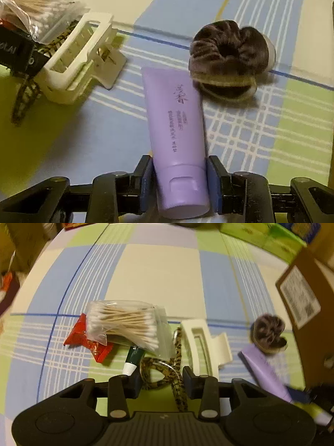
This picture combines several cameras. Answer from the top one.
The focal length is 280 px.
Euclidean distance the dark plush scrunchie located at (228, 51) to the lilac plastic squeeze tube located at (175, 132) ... 7.5cm
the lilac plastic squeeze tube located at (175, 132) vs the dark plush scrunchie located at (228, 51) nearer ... The lilac plastic squeeze tube
